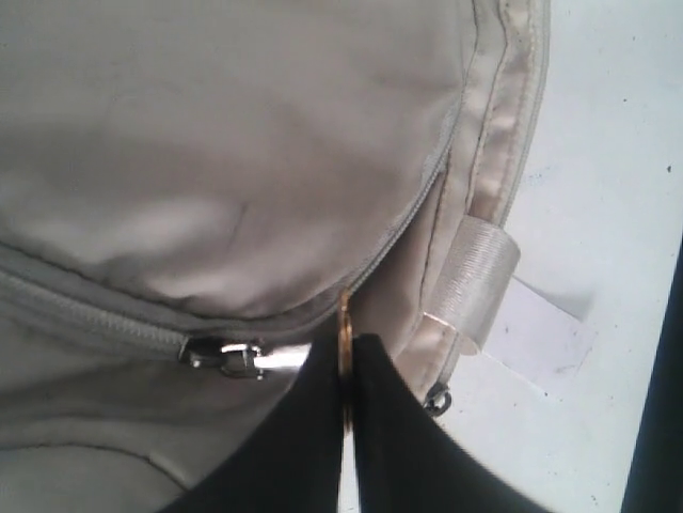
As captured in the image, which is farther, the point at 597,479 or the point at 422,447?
the point at 597,479

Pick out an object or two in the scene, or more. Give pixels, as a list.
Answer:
- thin gold-coloured ring [344, 330]
- silver zip slider [224, 356]

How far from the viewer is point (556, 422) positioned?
319 millimetres

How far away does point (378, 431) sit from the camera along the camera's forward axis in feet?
0.259

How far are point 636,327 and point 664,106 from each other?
0.150m

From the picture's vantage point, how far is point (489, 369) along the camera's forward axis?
1.011 feet

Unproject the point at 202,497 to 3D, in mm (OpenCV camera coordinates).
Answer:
(-16, 31, 61)

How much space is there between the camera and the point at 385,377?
3.71 inches

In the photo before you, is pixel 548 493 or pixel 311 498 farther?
pixel 548 493

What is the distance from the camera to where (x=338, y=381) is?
0.095m

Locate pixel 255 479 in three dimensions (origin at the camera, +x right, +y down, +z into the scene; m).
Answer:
(-0.010, 0.030, 0.066)

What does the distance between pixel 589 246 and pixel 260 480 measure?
317mm

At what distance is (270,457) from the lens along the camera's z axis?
7.1 cm

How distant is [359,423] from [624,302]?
0.305m

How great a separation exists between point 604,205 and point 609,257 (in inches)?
1.29

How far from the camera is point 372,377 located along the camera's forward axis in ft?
0.308

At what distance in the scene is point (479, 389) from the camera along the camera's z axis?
1.002 feet
